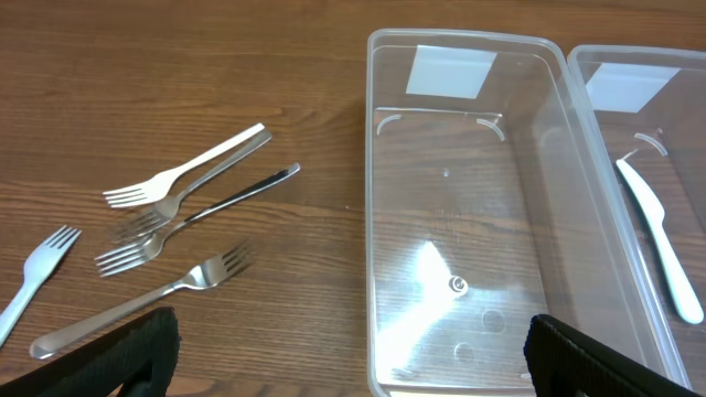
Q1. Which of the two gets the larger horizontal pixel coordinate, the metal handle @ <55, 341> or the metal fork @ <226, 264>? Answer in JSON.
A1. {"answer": "the metal fork"}

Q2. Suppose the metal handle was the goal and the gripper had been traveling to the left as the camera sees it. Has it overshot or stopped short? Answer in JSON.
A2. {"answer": "stopped short"}

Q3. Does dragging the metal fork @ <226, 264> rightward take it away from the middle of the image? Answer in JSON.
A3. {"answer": "no"}

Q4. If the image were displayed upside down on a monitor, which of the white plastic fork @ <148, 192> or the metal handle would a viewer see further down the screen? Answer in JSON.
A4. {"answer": "the white plastic fork"}

